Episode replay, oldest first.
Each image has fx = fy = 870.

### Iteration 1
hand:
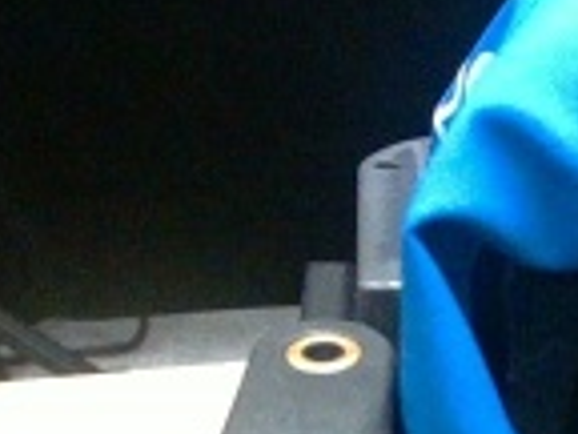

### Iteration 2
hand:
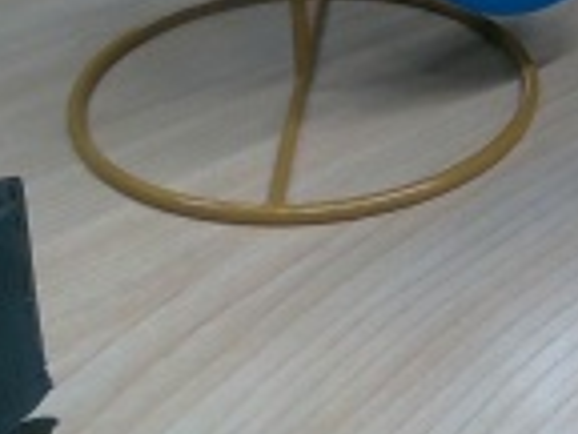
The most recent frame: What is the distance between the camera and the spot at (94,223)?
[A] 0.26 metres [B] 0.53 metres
[A]

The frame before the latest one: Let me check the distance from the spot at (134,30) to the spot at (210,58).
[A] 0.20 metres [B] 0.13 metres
[B]

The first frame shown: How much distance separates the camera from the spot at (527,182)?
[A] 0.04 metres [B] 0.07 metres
[B]

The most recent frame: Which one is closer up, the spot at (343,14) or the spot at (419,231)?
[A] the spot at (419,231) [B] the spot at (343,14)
[A]

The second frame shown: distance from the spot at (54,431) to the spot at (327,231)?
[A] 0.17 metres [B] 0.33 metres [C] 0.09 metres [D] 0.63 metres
[C]

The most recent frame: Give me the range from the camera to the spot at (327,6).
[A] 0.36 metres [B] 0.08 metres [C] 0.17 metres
[A]

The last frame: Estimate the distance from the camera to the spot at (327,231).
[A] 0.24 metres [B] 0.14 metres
[A]

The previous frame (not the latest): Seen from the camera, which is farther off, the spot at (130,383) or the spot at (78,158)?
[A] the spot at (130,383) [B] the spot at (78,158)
[B]

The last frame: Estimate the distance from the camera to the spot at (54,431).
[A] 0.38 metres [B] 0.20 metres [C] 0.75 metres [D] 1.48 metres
[B]

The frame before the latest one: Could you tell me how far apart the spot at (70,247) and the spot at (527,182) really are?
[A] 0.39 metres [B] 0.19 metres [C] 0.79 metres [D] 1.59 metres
[D]

